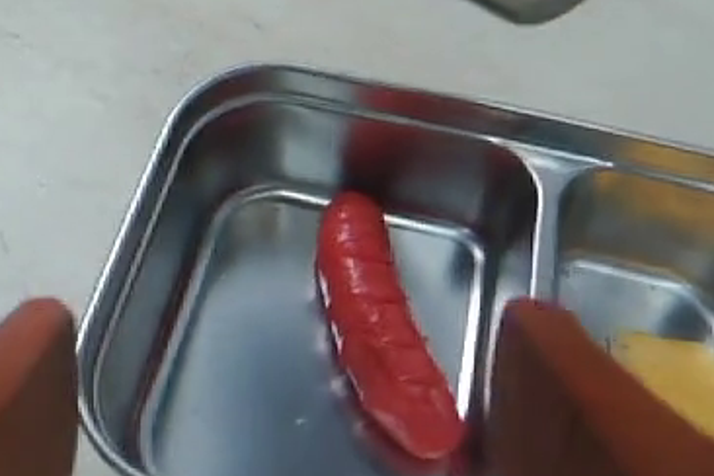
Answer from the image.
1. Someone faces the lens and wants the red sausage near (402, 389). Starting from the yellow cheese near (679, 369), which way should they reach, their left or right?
Right
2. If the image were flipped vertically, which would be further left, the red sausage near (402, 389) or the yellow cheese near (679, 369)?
The red sausage
